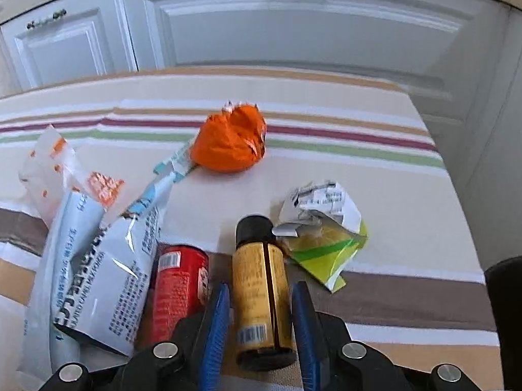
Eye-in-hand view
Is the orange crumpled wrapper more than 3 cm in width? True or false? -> true
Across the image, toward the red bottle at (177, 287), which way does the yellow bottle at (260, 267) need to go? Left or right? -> left
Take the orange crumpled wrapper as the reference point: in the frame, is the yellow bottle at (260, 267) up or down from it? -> down
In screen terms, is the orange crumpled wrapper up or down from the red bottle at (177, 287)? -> up
